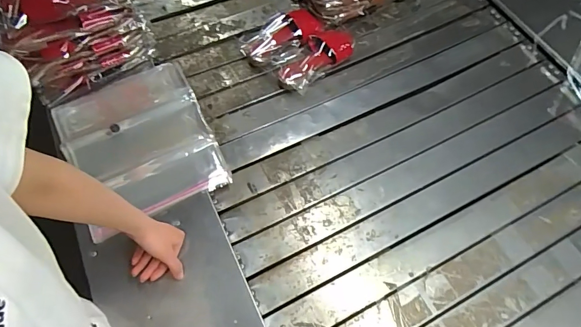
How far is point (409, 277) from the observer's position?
2.243ft

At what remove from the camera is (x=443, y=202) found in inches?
29.48

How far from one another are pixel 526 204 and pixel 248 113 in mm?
584

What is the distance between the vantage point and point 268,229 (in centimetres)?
70.8

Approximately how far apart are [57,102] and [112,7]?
22.8cm

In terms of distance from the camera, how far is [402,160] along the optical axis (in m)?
0.782

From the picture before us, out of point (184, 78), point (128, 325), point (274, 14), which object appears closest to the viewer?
point (128, 325)

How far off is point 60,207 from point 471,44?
918 millimetres

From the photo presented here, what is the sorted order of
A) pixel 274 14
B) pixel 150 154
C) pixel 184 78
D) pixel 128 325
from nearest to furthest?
pixel 128 325 → pixel 150 154 → pixel 184 78 → pixel 274 14

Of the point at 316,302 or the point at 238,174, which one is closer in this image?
the point at 316,302

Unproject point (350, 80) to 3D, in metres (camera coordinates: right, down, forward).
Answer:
(0.138, -0.193, 0.877)

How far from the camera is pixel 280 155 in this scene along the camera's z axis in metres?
0.781

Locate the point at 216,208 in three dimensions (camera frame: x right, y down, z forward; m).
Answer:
(-0.141, 0.085, 0.722)

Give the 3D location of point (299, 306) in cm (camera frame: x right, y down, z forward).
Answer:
(1.4, 24.1, 65.4)

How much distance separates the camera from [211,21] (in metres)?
0.945

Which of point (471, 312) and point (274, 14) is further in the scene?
point (274, 14)

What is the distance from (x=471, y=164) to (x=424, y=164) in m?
0.096

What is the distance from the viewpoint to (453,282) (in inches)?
26.85

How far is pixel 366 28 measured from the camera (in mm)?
943

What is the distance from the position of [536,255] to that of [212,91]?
0.718 metres

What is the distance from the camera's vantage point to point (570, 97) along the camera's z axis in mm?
848

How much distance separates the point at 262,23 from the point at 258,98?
0.218m

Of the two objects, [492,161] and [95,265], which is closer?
[95,265]
